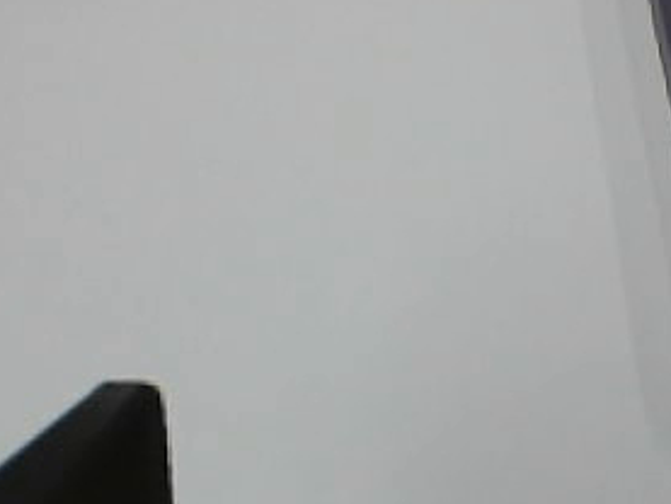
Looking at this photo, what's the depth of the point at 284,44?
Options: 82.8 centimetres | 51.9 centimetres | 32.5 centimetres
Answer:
51.9 centimetres
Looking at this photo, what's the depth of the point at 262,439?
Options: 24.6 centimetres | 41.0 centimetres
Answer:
41.0 centimetres
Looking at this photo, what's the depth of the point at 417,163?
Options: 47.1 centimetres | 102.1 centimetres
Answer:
47.1 centimetres
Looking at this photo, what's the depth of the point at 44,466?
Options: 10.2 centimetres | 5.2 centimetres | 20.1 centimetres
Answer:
10.2 centimetres
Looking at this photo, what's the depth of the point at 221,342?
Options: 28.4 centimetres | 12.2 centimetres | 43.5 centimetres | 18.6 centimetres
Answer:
43.5 centimetres
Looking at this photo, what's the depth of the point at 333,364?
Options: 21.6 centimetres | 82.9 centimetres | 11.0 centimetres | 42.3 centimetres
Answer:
42.3 centimetres
